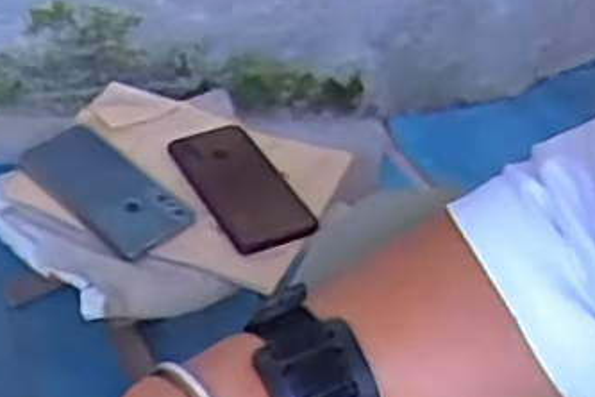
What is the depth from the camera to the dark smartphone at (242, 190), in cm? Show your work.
Edge pixels: (203, 131), (285, 244)
True span parallel to the image plane ≈ 12.3 cm
Span in the image = √((285 − 203)² + (244 − 131)²) = 140 px
Focal length ≈ 1010 px
Depth = focal length × true span / span in the image = 1010 × 12.3 / 140 = 88.7 cm
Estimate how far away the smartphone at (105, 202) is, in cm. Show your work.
Edge pixels: (48, 138), (166, 241)
True span parallel to the image plane ≈ 13.5 cm
Span in the image = √((166 − 48)² + (241 − 138)²) = 157 px
Depth = focal length × true span / span in the image = 1010 × 13.5 / 157 = 86.8 cm
